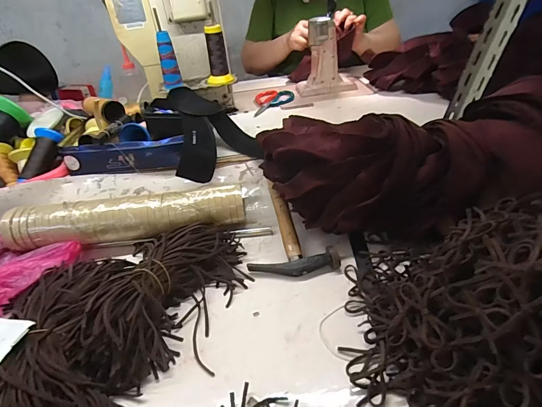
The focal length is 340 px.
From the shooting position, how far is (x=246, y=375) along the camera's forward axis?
1.278 ft

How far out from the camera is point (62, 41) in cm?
166.2

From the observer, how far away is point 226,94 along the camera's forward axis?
853mm

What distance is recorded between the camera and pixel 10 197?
60.6 centimetres

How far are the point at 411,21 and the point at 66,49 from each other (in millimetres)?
1858

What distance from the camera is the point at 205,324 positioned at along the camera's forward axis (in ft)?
1.489

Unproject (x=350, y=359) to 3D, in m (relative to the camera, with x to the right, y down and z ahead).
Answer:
(0.091, 0.178, 0.394)

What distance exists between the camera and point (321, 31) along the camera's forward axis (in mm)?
845

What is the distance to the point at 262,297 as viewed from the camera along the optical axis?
0.487 m

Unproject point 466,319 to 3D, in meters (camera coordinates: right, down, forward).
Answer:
(0.204, 0.121, 0.360)

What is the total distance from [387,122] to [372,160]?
0.229 feet

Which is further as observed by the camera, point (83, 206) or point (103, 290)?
point (83, 206)

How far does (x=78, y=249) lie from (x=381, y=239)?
1.621ft

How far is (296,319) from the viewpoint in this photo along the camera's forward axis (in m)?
0.450

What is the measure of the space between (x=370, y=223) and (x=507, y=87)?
1.046ft

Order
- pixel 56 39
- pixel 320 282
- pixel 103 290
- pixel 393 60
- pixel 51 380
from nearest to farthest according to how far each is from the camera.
pixel 51 380
pixel 103 290
pixel 320 282
pixel 393 60
pixel 56 39

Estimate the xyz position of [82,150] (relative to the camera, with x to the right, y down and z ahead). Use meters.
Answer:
(-0.332, -0.093, 0.609)

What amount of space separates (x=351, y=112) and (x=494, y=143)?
0.346m

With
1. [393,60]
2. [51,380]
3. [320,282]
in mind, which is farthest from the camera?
[393,60]

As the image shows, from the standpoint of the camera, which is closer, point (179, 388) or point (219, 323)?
point (179, 388)

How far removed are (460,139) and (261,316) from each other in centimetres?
37.5

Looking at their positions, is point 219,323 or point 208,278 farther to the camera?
point 208,278

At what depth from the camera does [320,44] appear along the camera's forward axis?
2.835ft
